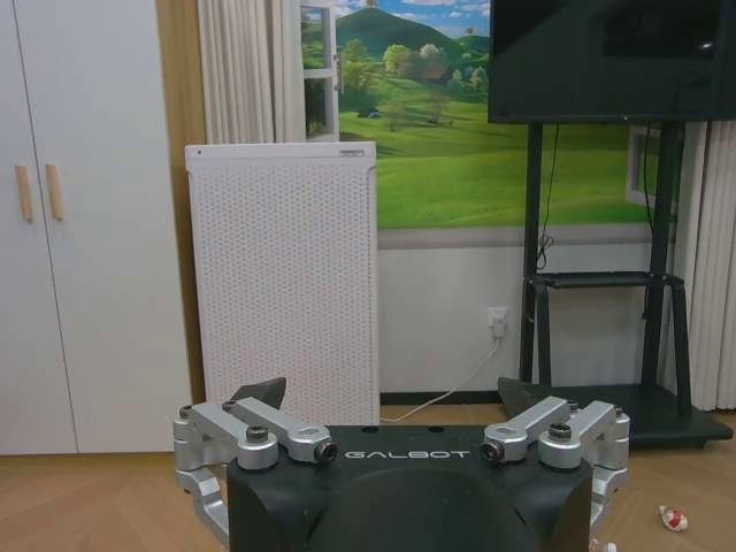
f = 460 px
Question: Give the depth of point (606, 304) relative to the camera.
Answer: 194 cm.

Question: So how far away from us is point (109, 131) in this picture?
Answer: 134 cm.

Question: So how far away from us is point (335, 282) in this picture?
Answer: 139 cm.

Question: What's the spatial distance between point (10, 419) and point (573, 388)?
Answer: 213 cm.

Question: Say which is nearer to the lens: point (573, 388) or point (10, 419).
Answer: Point (10, 419).

